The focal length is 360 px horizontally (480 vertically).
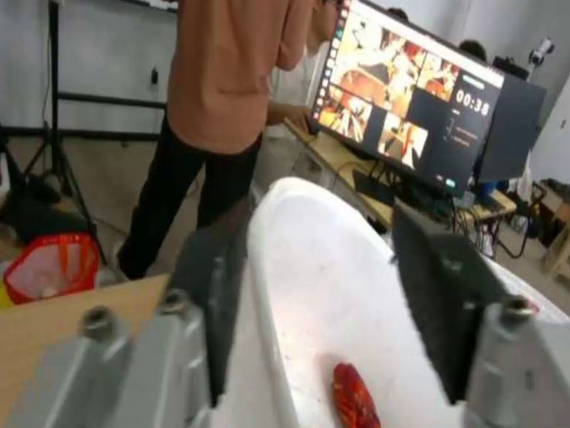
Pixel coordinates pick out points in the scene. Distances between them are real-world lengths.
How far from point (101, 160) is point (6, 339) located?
7.505ft

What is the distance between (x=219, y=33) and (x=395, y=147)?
2.231 ft

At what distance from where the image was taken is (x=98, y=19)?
2.42 metres

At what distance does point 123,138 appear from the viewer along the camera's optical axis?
2830 millimetres

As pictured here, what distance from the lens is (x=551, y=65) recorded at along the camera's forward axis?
5.70 m

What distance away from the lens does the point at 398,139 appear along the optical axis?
1.32m

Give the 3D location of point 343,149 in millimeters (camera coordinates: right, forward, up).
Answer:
(268, 1639, 221)

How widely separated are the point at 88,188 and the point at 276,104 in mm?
1340

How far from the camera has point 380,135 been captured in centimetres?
132.0

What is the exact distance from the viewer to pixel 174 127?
1.27 m

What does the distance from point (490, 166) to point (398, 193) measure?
1.730ft

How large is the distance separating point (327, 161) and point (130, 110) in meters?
1.95

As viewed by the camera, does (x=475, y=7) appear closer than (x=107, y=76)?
No

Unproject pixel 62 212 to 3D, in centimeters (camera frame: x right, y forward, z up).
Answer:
(-110.9, 179.2, 0.4)

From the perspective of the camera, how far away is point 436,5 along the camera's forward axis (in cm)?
417.2

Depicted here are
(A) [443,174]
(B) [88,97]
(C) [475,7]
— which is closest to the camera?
(A) [443,174]

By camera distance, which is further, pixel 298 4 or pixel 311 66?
pixel 311 66

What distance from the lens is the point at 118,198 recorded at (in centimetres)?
232.4

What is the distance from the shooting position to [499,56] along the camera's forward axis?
5243 millimetres

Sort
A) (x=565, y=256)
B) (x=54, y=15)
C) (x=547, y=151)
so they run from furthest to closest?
(x=547, y=151) > (x=565, y=256) > (x=54, y=15)

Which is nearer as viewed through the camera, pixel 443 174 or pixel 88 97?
pixel 443 174

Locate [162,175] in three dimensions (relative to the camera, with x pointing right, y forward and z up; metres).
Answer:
(-0.479, 1.415, 0.112)

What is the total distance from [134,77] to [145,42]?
0.699 ft
